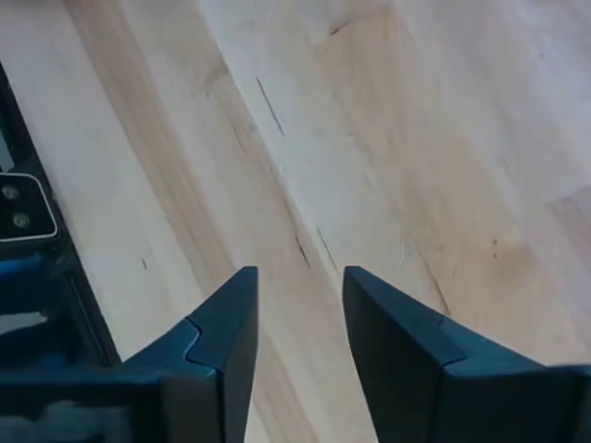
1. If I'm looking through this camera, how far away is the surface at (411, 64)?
Around 20.2cm.
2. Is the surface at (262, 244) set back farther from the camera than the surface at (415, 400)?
Yep.
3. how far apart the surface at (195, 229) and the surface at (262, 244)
Around 4.2cm.
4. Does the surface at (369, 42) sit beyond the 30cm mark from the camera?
Nope.
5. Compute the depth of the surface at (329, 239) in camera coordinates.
Around 21.3cm.
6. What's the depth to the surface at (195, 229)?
Around 23.0cm.
